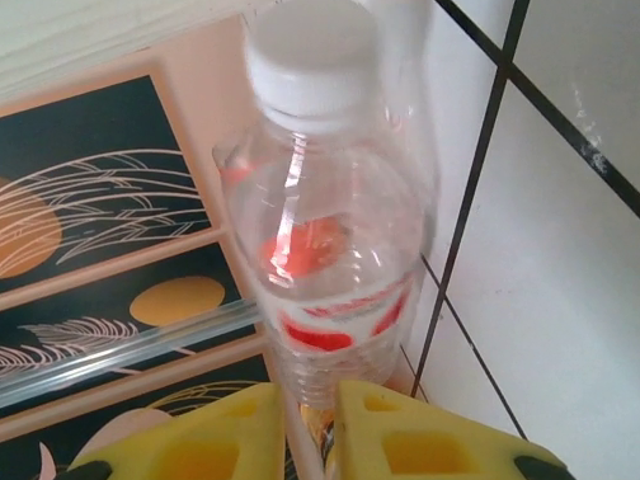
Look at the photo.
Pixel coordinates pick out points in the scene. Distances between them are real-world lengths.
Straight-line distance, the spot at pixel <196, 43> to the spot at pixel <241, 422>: 54.7 cm.
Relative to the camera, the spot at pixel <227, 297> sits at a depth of 100.7 cm.
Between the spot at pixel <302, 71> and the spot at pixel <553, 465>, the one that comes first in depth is the spot at pixel <553, 465>.
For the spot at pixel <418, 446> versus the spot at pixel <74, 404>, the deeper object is the spot at pixel <74, 404>.
